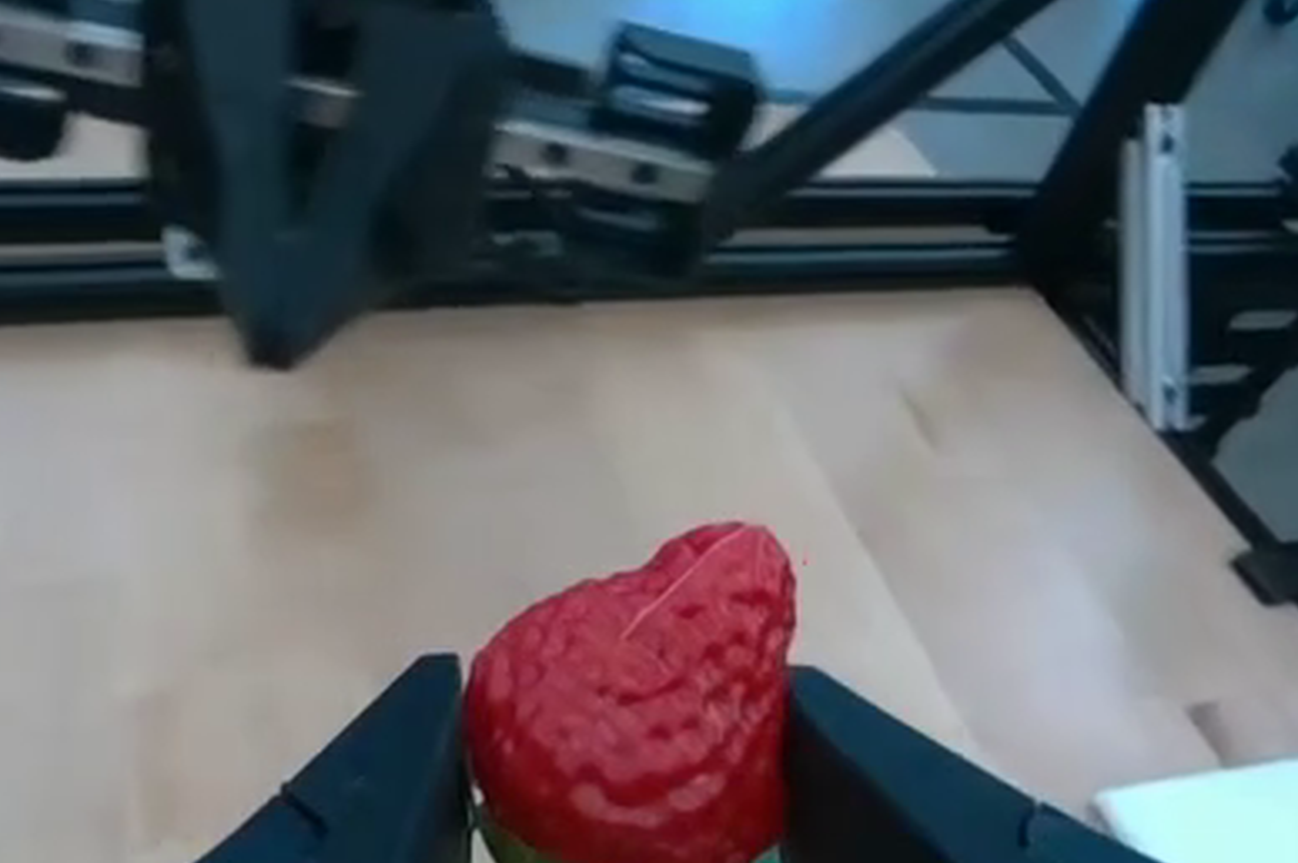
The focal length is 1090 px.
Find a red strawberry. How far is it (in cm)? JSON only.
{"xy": [627, 680], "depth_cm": 9.1}
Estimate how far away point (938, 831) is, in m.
0.071
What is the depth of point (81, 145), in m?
0.479
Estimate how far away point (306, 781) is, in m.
0.078
